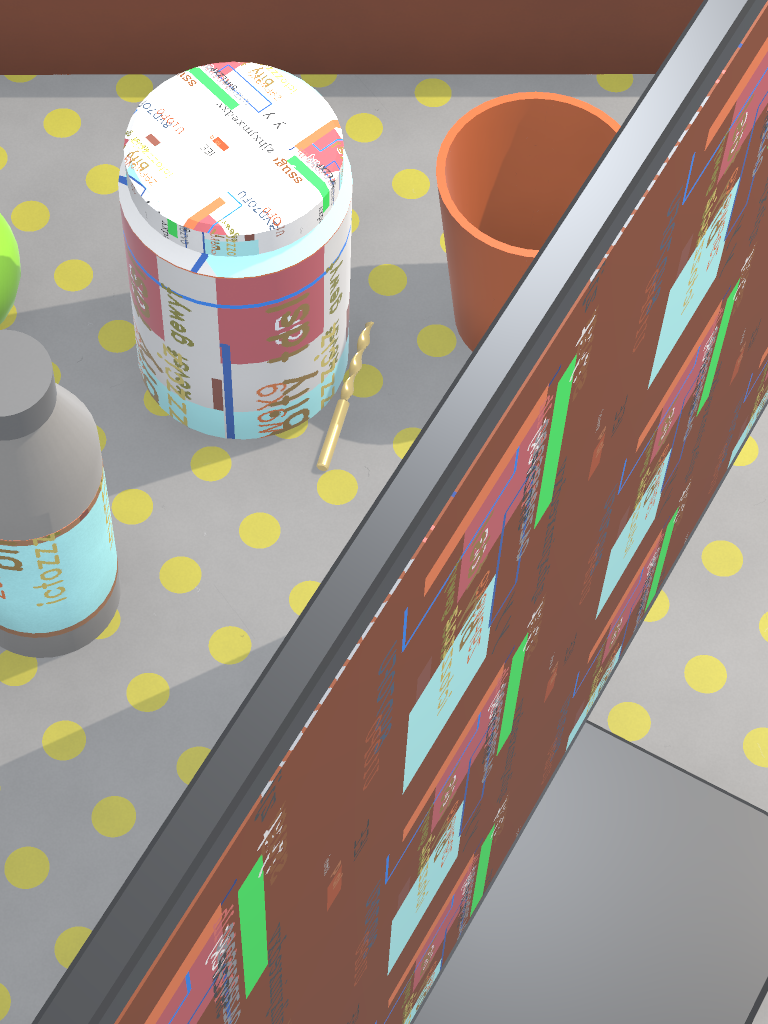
In terms of distance to the camera, which is greater: the point at (453, 932) or the point at (326, 74)?
the point at (326, 74)
Tell me how far it is between the point at (249, 467) and the jar @ (238, 248). Answer in mm.
roughly 114 millimetres
Calculate the distance from the point at (567, 858) to the point at (677, 824). Answer in mm.
roughly 37 millimetres
How far is the point at (479, 491) from me, looking through this camera in mm?
roughly 394 millimetres
